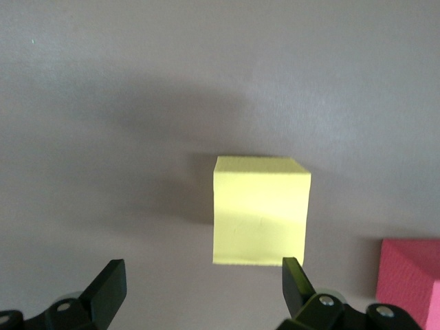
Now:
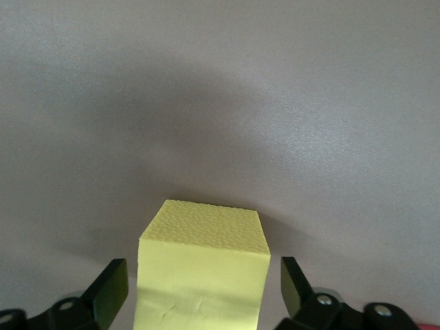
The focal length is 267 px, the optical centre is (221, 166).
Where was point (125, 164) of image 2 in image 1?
[181, 132]
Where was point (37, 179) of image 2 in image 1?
[112, 152]
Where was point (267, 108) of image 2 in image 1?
[291, 72]
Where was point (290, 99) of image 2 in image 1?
[310, 62]
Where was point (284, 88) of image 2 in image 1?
[304, 53]
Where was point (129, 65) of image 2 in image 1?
[177, 51]
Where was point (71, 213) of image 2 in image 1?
[141, 177]
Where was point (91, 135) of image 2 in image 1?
[152, 111]
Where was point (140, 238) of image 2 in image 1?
[214, 172]
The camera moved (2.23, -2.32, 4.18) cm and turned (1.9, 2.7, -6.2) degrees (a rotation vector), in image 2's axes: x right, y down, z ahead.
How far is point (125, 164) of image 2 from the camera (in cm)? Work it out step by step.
Same point in image 1: (181, 132)
Lens distortion: small
Without the rotation = (181, 132) rotated by (-1.9, -2.7, 6.2) degrees = (172, 136)
Parallax in x = 172 - 125 = 47 px
Pixels from centre = 172 - 221 = -49 px
Depth = (focal length * move right - pixels from centre * move ahead) / parallax = (267 * 2.23 - (-49) * 4.18) / 47 = (595.41 - (-204.82)) / 47 = 800.23 / 47 = 17.0 cm
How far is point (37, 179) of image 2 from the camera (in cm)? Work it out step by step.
Same point in image 1: (112, 152)
Lens distortion: small
Without the rotation = (112, 152) rotated by (-1.9, -2.7, 6.2) degrees = (99, 148)
Parallax in x = 99 - 37 = 62 px
Pixels from centre = 99 - 221 = -122 px
Depth = (focal length * move right - pixels from centre * move ahead) / parallax = (267 * 2.23 - (-122) * 4.18) / 62 = (595.41 - (-509.96)) / 62 = 1105.37 / 62 = 17.8 cm
